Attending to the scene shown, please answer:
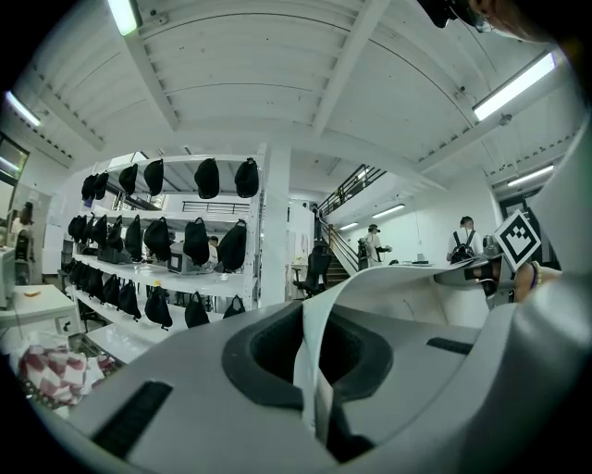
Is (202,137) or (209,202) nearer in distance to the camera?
(202,137)

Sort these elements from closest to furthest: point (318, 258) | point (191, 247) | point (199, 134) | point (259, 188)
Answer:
point (191, 247), point (259, 188), point (199, 134), point (318, 258)

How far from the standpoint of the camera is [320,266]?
7.491 ft

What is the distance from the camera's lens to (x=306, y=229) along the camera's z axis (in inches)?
140.43

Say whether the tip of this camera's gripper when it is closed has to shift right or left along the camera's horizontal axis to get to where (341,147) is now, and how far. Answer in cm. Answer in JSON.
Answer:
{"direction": "right", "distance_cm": 54.8}

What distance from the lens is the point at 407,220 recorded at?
334.5 centimetres

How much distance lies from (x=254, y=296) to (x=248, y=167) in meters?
1.089

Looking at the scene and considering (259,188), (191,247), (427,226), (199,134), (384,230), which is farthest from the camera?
(384,230)

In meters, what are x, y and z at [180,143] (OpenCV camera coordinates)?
(-1.578, -1.217, 1.344)

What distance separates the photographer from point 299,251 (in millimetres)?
3986

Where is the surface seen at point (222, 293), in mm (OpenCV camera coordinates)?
(-418, 326, 680)

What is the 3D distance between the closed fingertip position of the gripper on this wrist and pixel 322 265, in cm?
226.6

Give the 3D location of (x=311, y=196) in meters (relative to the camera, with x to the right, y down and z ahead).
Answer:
(0.691, -2.088, 7.514)

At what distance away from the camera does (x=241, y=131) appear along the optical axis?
1.349m

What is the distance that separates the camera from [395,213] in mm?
3772

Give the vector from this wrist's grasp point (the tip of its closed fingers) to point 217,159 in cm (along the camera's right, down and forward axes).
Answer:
(-53.6, -54.4, 66.6)

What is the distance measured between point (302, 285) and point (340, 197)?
13.025 ft

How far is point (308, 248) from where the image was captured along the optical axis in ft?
11.161

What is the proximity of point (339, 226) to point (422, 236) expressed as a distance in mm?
3130

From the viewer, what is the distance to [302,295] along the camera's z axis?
110.67 inches

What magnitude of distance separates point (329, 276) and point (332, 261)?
794mm

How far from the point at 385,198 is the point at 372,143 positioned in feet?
6.265

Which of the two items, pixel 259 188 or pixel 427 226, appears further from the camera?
pixel 427 226

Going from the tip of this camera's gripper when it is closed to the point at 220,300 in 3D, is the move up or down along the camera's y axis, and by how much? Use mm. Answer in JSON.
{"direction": "down", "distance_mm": 1268}

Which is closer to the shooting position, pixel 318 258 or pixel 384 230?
pixel 318 258

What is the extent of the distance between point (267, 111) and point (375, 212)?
4253mm

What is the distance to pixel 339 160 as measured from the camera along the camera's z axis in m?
5.348
